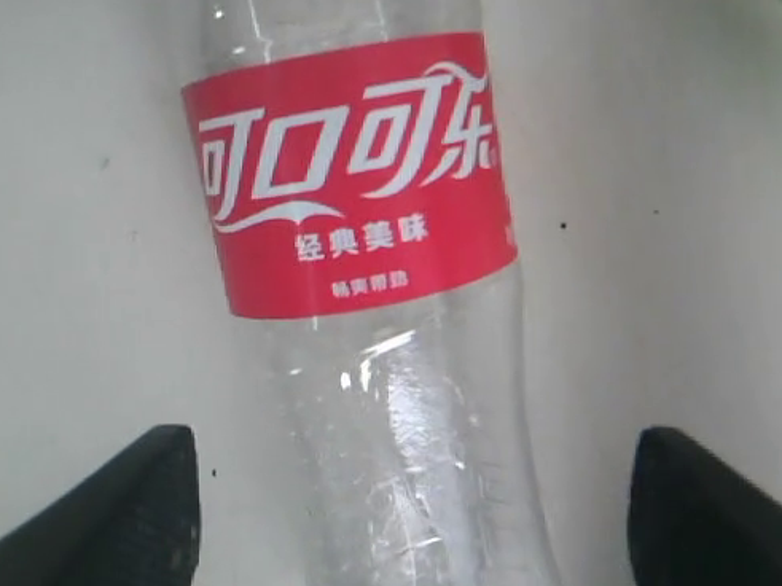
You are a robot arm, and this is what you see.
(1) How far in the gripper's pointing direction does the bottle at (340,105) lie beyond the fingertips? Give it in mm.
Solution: 36
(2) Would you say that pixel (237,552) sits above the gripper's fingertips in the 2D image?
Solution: No.
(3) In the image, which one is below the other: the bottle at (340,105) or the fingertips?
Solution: The fingertips.
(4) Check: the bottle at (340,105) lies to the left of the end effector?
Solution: Yes.
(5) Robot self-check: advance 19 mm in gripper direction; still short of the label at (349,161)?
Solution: Yes.
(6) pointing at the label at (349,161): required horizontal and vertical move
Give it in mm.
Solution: 12 left, 43 up
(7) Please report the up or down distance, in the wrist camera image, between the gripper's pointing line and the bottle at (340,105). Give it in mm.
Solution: 52 up
